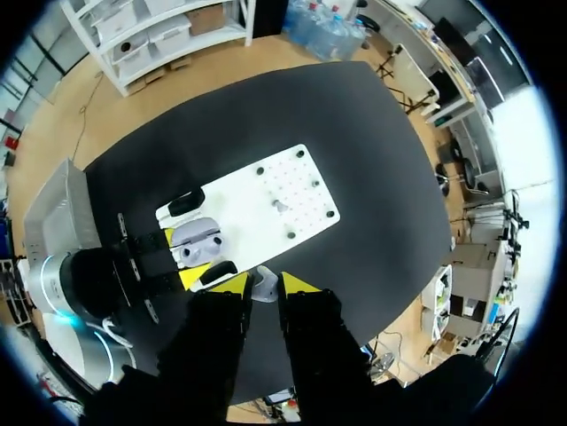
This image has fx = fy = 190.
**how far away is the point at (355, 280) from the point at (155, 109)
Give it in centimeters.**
Estimated: 149.7 centimeters.

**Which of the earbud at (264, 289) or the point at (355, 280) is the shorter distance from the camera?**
The earbud at (264, 289).

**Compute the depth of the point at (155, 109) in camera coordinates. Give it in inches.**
About 40.6 inches from the camera.

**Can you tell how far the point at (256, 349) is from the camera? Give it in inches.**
Around 11.4 inches.

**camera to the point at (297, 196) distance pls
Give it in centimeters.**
The camera is 32.1 centimeters from the point at (297, 196).

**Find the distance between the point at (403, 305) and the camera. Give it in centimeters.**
34.3 centimeters or so.

